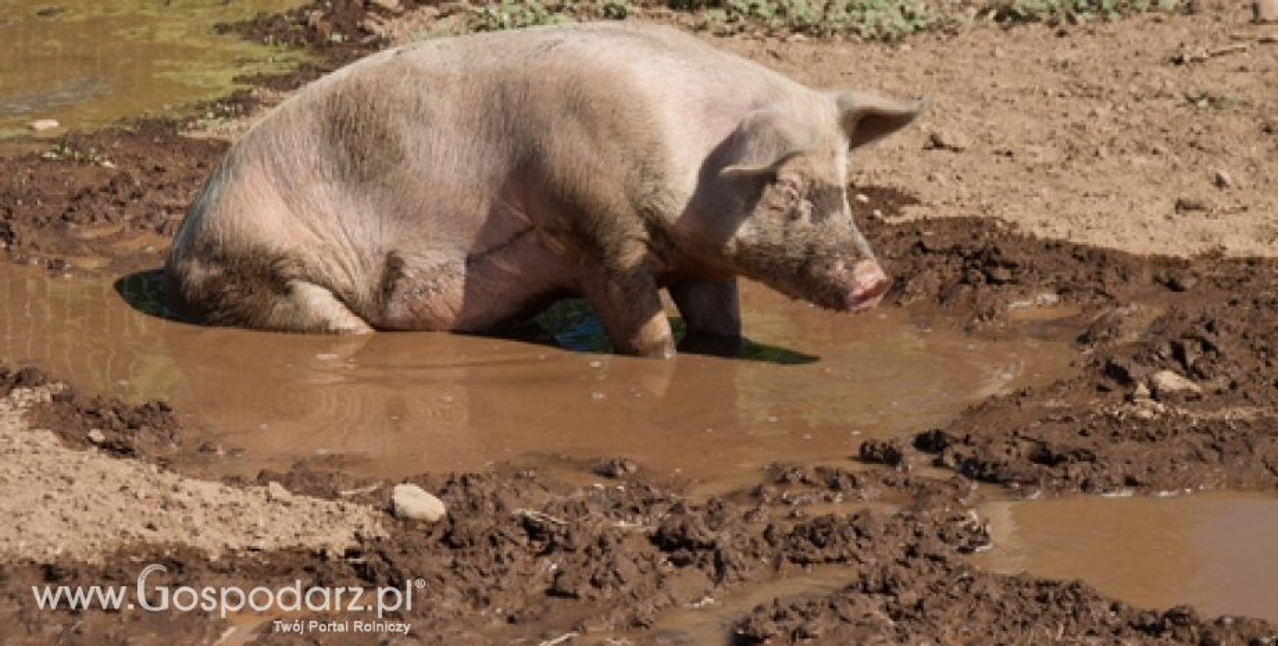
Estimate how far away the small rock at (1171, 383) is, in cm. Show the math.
Opposite edges: (1148, 384), (1198, 384)
Real span: about 20.4 cm
Span in the image = 1198 - 1148 = 50 px
Focal length: about 1960 px
Distance from the camera = focal length * real span / span in the image = 1960 * 20.4 / 50 = 799.7 cm
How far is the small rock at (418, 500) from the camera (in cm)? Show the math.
Opposite edges: (390, 497), (447, 510)
Real span: about 19.1 cm
Span in the image = sqrt((447 - 390)^2 + (510 - 497)^2) = 58 px
Distance from the camera = focal length * real span / span in the image = 1960 * 19.1 / 58 = 645.4 cm
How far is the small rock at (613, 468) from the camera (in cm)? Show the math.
Opposite edges: (593, 468), (638, 468)
Real span: about 16.3 cm
Span in the image = 638 - 593 = 45 px
Distance from the camera = focal length * real span / span in the image = 1960 * 16.3 / 45 = 710.0 cm
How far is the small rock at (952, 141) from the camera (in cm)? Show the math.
Opposite edges: (928, 137), (972, 144)
Real span: about 26.1 cm
Span in the image = sqrt((972 - 928)^2 + (144 - 137)^2) = 45 px
Distance from the camera = focal length * real span / span in the image = 1960 * 26.1 / 45 = 1136.8 cm
